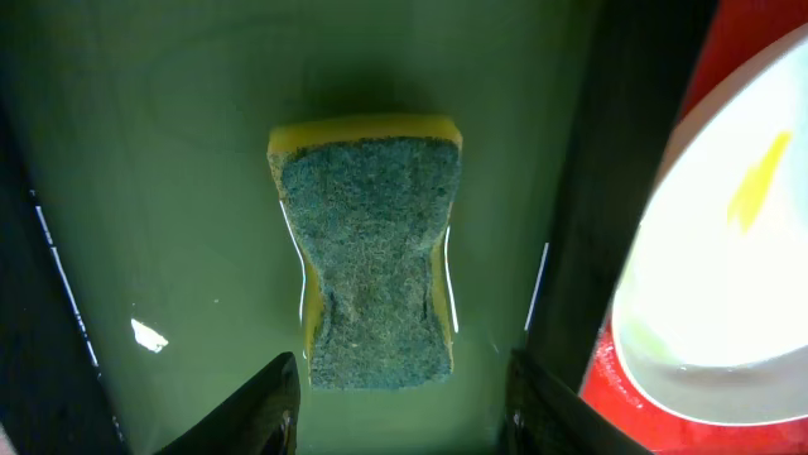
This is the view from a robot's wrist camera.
end effector lateral offset to the sponge seen at (x=366, y=169): 1.0cm left
the sponge seen at (x=366, y=169) distance along gripper axis: 3.7cm
